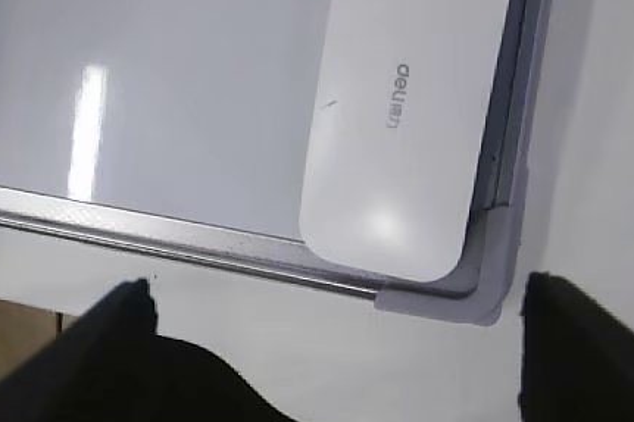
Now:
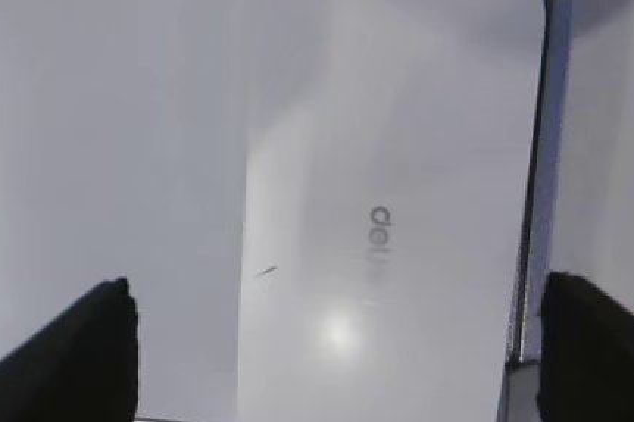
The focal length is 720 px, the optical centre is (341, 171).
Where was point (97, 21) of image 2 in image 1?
out of view
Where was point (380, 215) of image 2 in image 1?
[402, 69]
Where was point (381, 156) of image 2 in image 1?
[408, 34]
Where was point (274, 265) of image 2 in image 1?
[335, 100]
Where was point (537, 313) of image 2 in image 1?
[511, 174]
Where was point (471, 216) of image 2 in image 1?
[460, 76]
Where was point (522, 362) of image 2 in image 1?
[496, 204]
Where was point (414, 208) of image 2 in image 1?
[425, 68]
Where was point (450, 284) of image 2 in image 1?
[443, 120]
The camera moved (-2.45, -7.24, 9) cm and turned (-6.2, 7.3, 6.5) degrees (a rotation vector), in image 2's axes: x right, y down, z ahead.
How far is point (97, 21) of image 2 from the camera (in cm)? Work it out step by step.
Same point in image 1: out of view, so can't triangulate
Depth by eye ≈ 18.8 cm
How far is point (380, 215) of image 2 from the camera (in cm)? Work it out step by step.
Same point in image 1: (402, 69)
Lens distortion: small
Corrected for the turn = (402, 69) rotated by (6.2, -7.3, -6.5) degrees = (294, -13)
Shift in y = -13 − 215 = -228 px
Pixels from centre = -13 − 171 = -184 px
Depth = (focal length × move down − pixels from centre × move ahead) / shift = (720 × (-7.24) − (-184) × 9) / (-228) = (-5212.8 − (-1656)) / (-228) = -3556.8 / (-228) = 15.6 cm
